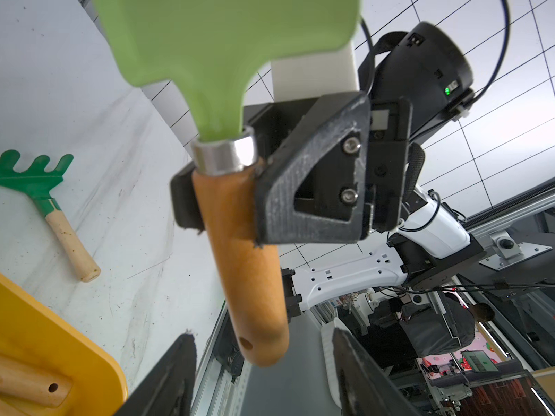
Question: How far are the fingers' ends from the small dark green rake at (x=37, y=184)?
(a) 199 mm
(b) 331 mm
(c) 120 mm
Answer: (b)

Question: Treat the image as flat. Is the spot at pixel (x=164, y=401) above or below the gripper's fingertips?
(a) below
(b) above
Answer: (a)

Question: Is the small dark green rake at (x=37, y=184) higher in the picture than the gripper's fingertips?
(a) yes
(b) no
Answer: (a)

